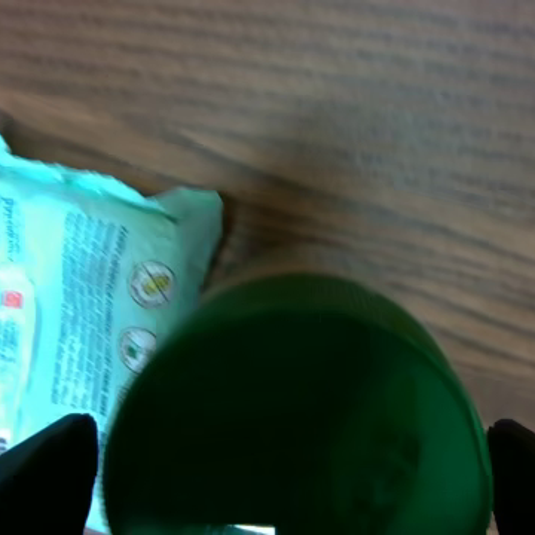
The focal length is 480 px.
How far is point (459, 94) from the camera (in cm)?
14.9
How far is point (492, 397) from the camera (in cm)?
16.2
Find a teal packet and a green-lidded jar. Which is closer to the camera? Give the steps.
Teal packet: at (82, 254), depth ≈ 13.5 cm
Green-lidded jar: at (296, 428), depth ≈ 7.8 cm
Compare the depths: 7.8 < 13.5
Closer to the camera: green-lidded jar
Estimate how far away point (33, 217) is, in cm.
13.7
